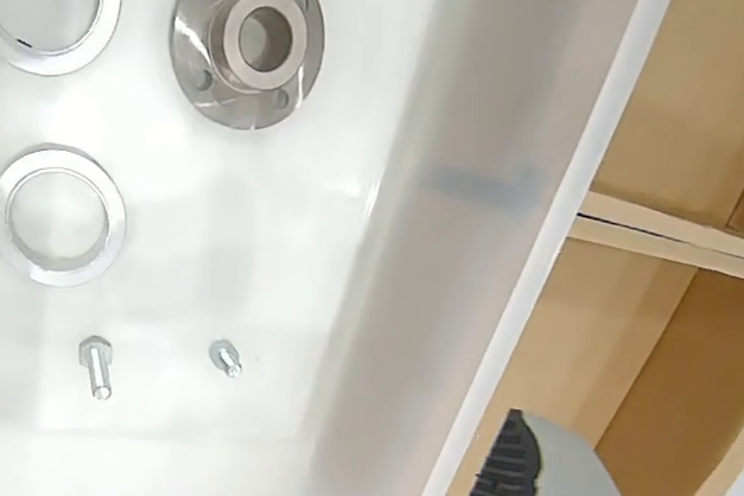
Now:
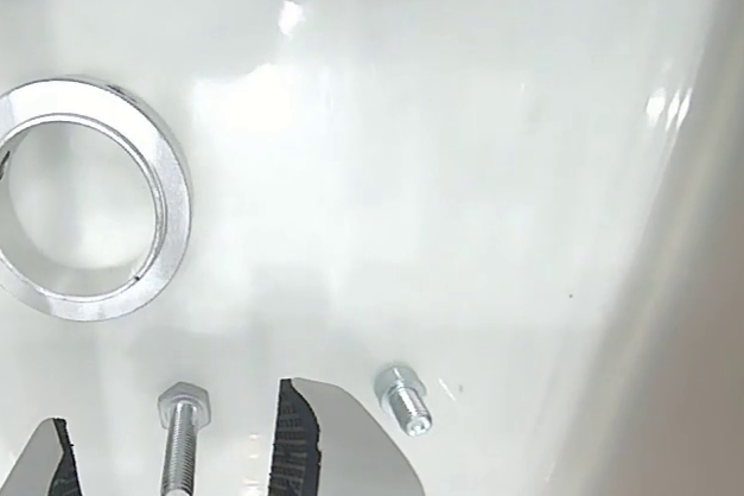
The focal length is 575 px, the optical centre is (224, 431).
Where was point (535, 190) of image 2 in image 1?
[300, 253]
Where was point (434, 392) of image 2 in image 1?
[244, 358]
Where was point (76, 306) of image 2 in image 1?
[48, 276]
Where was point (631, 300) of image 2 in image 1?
[345, 318]
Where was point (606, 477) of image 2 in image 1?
[333, 417]
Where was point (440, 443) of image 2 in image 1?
[244, 392]
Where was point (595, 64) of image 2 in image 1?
[330, 197]
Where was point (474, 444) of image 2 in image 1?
[263, 394]
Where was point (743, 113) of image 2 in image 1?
[393, 232]
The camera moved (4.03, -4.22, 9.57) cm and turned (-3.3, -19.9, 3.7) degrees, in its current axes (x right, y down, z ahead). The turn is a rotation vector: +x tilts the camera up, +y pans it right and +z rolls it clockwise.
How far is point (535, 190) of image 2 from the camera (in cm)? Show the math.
Same point in image 1: (300, 253)
Lens distortion: too large to triangulate
Depth ≈ 12.6 cm
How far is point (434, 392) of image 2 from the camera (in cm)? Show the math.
Same point in image 1: (244, 358)
Lens distortion: small
Without the rotation = (244, 358) rotated by (3.3, 19.9, -3.7) degrees = (450, 309)
Parallax in y = 309 − 392 = -83 px
Pixels from centre = 309 − 431 = -122 px
Depth = (focal length × move down − pixels from centre × move ahead) / parallax = (575 × (-4.22) − (-122) × 9.57) / (-83) = (-2426.5 − (-1167.54)) / (-83) = -1258.96 / (-83) = 15.2 cm
